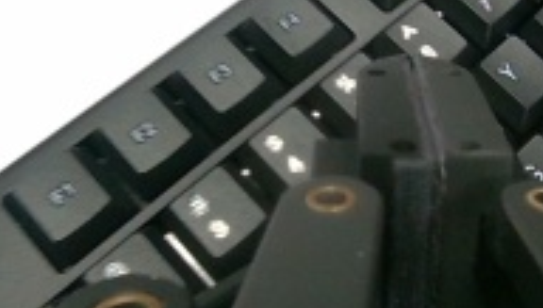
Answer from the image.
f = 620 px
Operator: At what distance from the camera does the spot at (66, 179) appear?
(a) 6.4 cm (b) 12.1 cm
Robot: b
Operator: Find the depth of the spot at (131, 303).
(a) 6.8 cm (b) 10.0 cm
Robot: a
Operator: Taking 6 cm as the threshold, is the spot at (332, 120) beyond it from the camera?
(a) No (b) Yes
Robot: b
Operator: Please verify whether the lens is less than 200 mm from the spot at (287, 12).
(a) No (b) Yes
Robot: b
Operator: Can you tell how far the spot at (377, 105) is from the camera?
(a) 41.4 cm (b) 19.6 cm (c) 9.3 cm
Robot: c
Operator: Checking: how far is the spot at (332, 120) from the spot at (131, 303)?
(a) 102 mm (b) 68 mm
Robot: b
